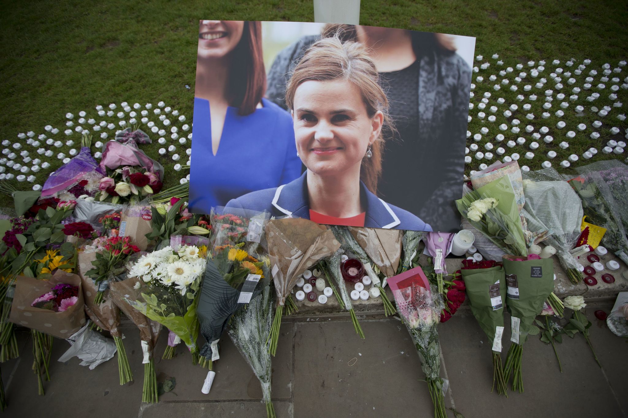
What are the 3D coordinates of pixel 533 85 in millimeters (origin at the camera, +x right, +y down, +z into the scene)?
(2564, -1440, 3619)

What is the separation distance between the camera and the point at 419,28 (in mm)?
4027

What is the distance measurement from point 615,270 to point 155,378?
3655 mm

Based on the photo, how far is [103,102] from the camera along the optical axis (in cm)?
378

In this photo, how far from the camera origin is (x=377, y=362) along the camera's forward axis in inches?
92.0

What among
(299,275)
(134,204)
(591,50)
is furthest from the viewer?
(591,50)

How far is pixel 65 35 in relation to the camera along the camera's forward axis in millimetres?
4387

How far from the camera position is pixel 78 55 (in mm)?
4188

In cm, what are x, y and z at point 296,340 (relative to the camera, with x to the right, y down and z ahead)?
(-13, 103, 244)

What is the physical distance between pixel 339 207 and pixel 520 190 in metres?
1.36

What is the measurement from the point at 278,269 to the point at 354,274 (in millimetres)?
612

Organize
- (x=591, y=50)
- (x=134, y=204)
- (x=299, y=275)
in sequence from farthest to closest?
(x=591, y=50) → (x=134, y=204) → (x=299, y=275)

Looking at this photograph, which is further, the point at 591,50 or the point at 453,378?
the point at 591,50

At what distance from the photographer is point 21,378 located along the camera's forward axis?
2.40m

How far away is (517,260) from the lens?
209cm

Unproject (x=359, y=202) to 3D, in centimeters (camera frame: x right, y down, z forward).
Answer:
(36, -5, 246)

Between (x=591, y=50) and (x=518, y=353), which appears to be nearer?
(x=518, y=353)

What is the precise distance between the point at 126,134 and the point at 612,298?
15.7 ft

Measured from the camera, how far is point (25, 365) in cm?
245

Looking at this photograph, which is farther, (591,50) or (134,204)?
(591,50)

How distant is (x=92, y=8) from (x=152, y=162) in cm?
343

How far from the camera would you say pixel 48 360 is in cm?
239

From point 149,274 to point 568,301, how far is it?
297 cm
